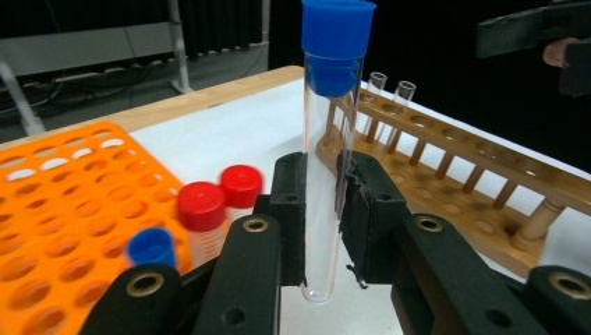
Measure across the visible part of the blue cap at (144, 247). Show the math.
Physical size ≈ 1.5 cm
Endpoints: (127, 247), (173, 247)
Apparent size = 173 - 127 = 46 px
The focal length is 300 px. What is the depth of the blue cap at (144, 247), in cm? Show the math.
Depth = focal length × physical size / apparent size = 300 × 1.5 / 46 = 9.8 cm
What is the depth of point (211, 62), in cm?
221.4
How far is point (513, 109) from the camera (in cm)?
81.8
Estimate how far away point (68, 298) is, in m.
0.160
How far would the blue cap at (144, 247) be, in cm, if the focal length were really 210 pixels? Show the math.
Depth = focal length × physical size / apparent size = 210 × 1.5 / 46 = 6.8 cm
